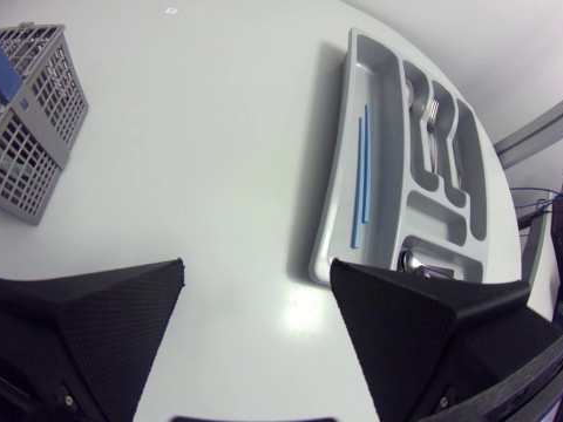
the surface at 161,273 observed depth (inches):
3.3
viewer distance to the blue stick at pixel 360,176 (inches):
12.1
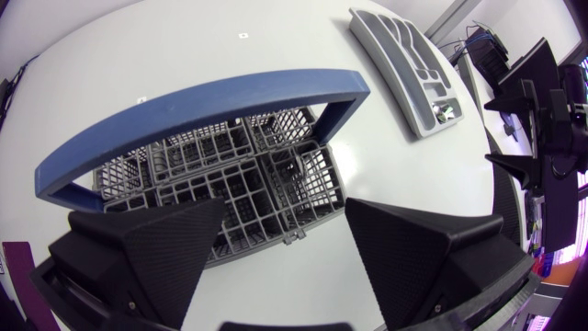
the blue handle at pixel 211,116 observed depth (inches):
2.8
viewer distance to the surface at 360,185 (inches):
12.7
